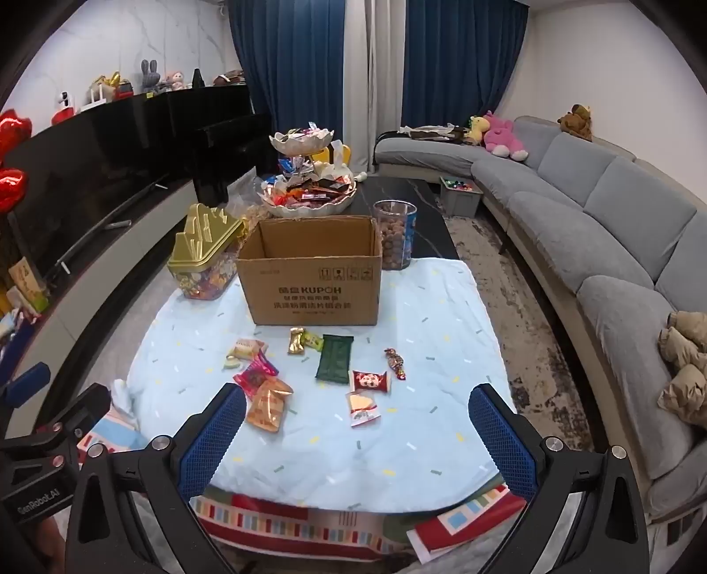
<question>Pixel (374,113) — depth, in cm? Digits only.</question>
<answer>215.3</answer>
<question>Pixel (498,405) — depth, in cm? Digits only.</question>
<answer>8.7</answer>
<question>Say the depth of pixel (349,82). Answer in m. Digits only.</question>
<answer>1.936</answer>
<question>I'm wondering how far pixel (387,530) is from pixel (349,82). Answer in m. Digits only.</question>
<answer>2.923</answer>
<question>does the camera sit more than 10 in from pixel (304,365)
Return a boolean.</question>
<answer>true</answer>
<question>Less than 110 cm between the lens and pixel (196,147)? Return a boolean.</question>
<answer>false</answer>
